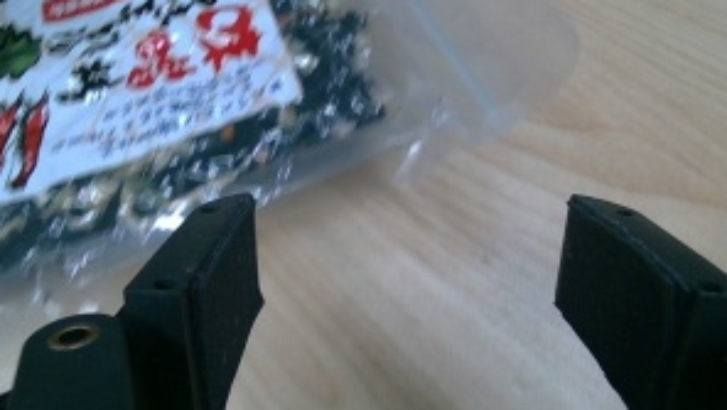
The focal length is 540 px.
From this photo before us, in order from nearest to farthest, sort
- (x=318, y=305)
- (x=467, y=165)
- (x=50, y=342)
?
(x=50, y=342) → (x=318, y=305) → (x=467, y=165)

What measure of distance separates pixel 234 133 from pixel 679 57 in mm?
164

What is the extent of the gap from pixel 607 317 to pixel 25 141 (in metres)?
0.172

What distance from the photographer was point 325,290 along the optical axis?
15.9 centimetres

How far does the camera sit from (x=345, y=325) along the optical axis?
154 mm

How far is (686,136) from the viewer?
18.1 centimetres

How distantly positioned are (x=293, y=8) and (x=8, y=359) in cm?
14.2

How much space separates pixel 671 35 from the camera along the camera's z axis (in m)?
0.204

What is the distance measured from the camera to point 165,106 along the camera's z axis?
0.172 meters

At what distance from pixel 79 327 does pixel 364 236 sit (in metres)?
0.106

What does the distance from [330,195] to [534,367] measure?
81 mm

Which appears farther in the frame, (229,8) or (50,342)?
(229,8)

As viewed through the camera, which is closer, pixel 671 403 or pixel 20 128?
pixel 671 403

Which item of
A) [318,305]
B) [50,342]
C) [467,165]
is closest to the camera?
[50,342]

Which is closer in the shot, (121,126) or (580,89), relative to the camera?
(121,126)

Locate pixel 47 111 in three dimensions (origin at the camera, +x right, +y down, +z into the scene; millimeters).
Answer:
(-102, -30, 172)

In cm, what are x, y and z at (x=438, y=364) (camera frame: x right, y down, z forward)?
(2.1, 4.4, 14.7)

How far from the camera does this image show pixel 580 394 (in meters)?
0.142

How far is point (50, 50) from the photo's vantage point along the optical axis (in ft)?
0.599

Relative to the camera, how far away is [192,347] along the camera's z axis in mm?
70

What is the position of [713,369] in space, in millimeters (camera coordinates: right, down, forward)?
(47, 22, 70)

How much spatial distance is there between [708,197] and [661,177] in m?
0.015

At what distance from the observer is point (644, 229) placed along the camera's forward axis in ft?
0.279
